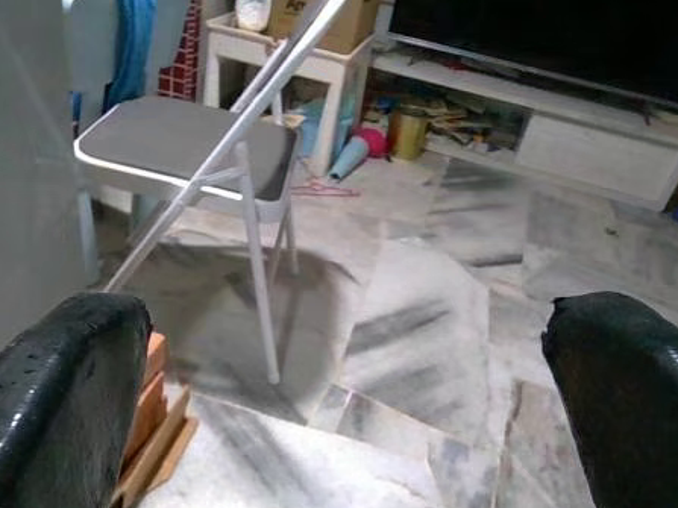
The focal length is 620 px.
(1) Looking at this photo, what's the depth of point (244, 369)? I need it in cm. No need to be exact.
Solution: I'd say 122 centimetres.
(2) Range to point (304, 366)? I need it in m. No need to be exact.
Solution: Roughly 1.26 metres.
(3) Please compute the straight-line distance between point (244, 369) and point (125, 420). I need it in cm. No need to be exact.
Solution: Straight line: 116 centimetres.
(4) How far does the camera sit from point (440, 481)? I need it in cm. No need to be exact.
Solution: 107 centimetres from the camera.
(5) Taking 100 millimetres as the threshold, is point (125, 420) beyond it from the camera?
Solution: No.
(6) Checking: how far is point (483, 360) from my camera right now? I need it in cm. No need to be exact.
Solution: 139 centimetres from the camera.
